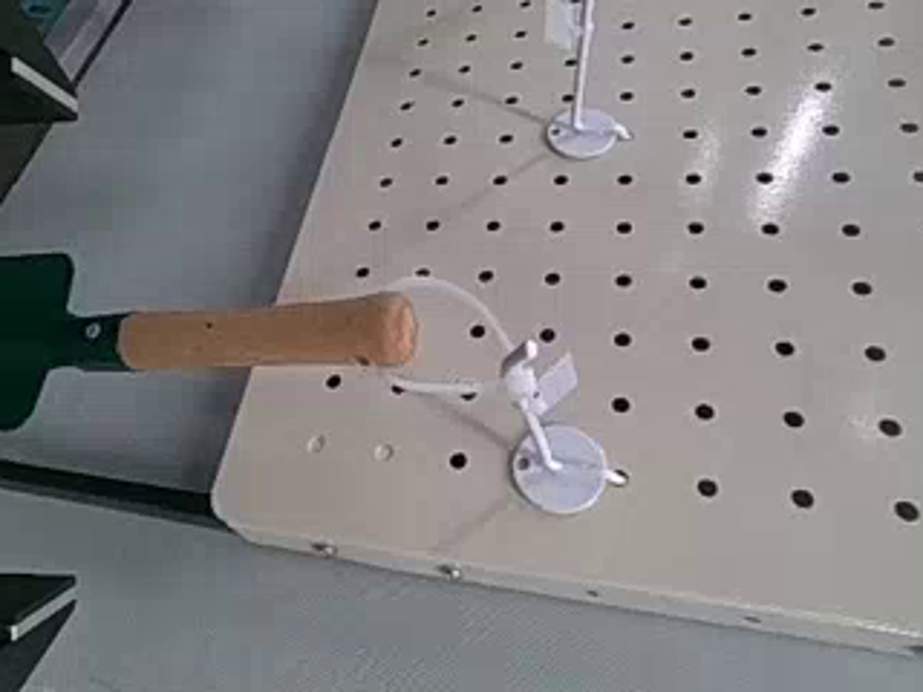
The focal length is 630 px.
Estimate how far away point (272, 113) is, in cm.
41.8
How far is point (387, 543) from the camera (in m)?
0.228
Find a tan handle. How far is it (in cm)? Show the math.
Location: (359, 330)
Opposite edges: (267, 309), (268, 364)
Span in pixels = sqrt((268 - 267)^2 + (364 - 309)^2) = 55 px
Real span: about 1.5 cm
Distance from the camera = focal length * real span / span in pixels = 630 * 1.5 / 55 = 17.2 cm
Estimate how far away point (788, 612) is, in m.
0.192
